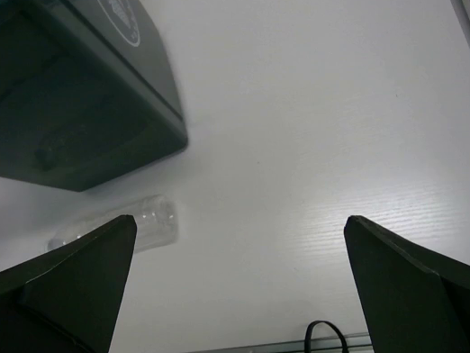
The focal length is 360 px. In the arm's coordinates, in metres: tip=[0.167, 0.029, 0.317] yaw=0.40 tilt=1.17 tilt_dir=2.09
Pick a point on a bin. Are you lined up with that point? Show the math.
Bin: at (65, 103)
Going straight down, the gripper lands at: (311, 260)
Error right in the image ≈ -0.201 m
Error up in the image ≈ 0.139 m
Image right, in the arm's axes = (cos(yaw), sin(yaw)) = (cos(0.40), sin(0.40)) = (0.921, 0.389)
Image up, in the arm's axes = (-sin(yaw), cos(yaw)) = (-0.389, 0.921)
Move = error right × image right + error up × image up = -0.201 × (0.921, 0.389) + 0.139 × (-0.389, 0.921) = (-0.239, 0.050) m
Target = tip + move = (0.167, 0.029) + (-0.239, 0.050) = (-0.072, 0.079) m
Distance to move = √((-0.239)² + 0.050²) = 0.244 m
Lined up (within 0.02 m)? 0.244 ≥ 0.02, so no
